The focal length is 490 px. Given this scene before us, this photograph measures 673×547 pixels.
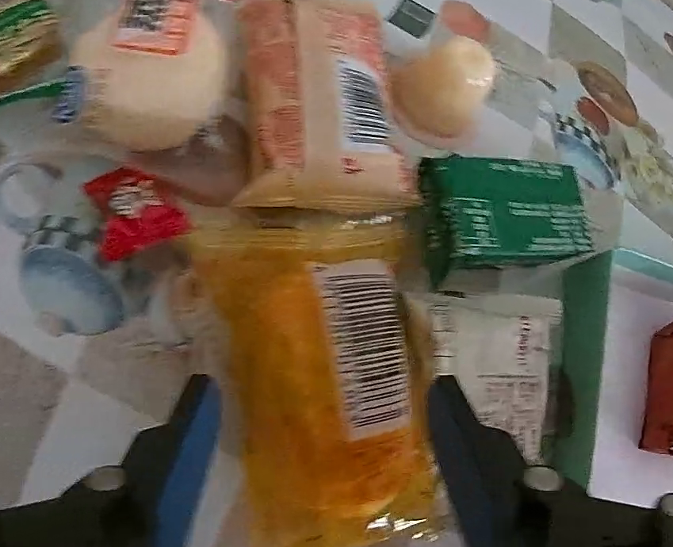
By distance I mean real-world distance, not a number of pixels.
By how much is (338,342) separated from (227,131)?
0.085 m

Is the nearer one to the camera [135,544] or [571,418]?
[135,544]

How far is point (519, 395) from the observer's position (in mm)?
164

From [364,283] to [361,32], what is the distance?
109 millimetres

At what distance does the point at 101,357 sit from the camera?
14.7 centimetres

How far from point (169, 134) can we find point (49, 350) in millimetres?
83

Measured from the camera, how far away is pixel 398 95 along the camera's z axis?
199 millimetres

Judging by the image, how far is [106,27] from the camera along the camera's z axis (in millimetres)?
128

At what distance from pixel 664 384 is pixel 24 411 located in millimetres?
268

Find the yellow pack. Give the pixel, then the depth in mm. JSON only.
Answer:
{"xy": [330, 392], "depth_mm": 121}

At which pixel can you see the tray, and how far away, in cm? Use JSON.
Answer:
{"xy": [587, 352], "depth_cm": 17.4}

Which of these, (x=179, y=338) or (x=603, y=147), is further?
(x=603, y=147)

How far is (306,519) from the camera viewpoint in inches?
4.82

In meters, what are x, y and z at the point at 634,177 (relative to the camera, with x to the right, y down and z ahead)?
(0.172, -0.054, 0.238)

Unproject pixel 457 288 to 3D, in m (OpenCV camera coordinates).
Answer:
(0.048, 0.006, 0.188)

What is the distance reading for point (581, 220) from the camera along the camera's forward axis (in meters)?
0.183

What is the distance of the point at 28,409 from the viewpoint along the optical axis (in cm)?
13.5

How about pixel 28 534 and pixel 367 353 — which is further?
pixel 367 353

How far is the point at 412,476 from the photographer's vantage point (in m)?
0.129
